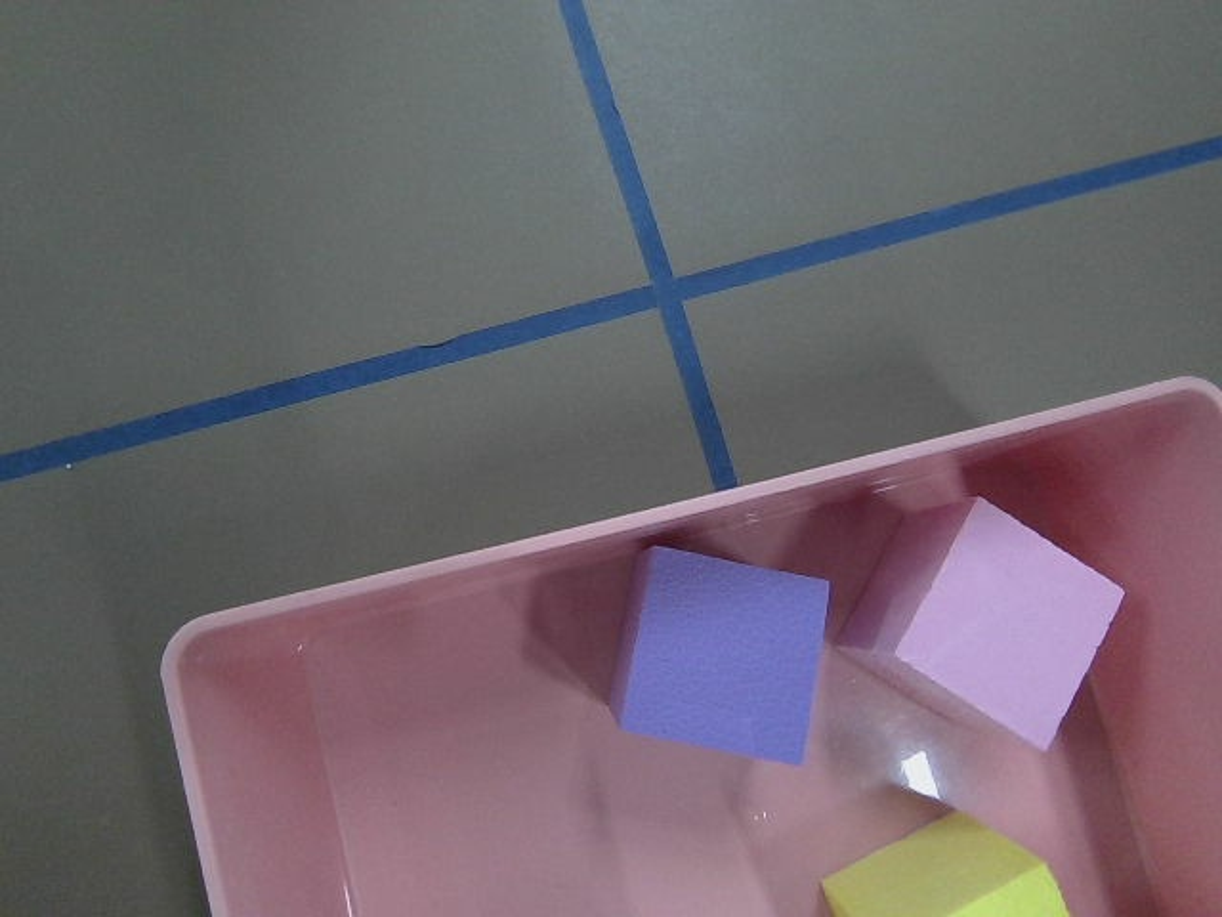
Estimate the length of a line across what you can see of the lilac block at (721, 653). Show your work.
Physical span ~ 6.1 cm
Endpoints: (703, 746), (740, 565)
Span in the image = sqrt((740 - 703)**2 + (746 - 565)**2) = 185 px
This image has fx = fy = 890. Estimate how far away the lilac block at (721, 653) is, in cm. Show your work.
Depth = focal length * physical span / span in the image = 890 * 6.1 / 185 = 29.3 cm
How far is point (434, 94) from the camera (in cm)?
37.2
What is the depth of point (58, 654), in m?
0.335
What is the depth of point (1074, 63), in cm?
40.0
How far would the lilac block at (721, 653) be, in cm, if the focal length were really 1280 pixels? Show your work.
Depth = focal length * physical span / span in the image = 1280 * 6.1 / 185 = 42.2 cm
